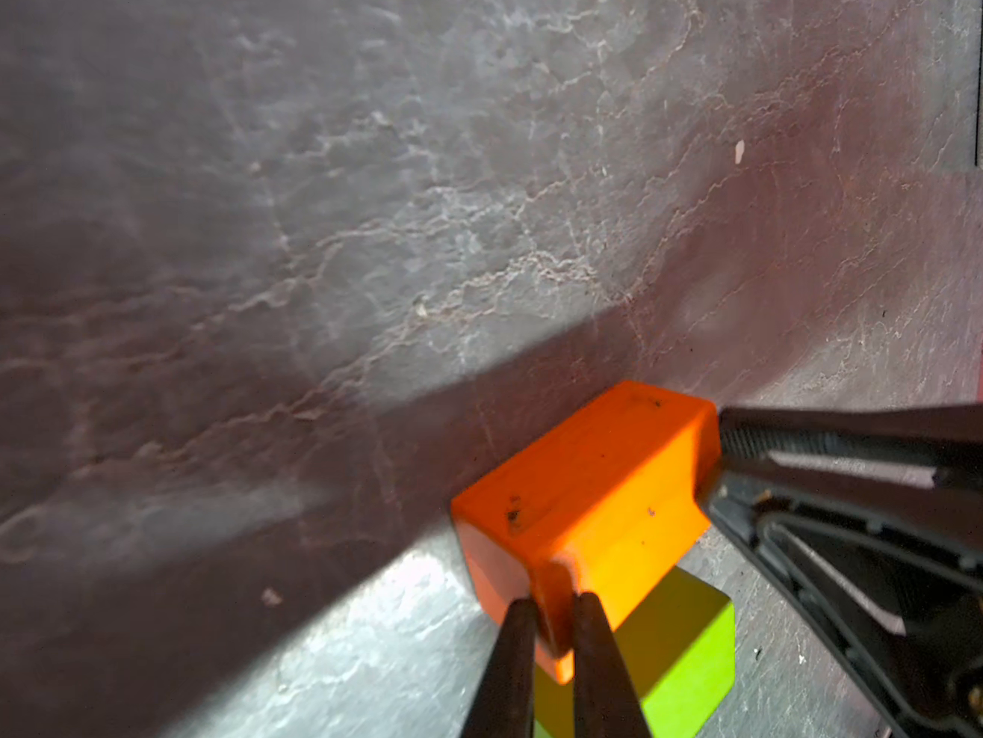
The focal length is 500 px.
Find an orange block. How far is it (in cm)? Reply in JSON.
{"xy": [583, 517], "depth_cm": 9.6}
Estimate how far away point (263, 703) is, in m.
0.089
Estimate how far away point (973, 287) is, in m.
0.434
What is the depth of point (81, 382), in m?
0.069
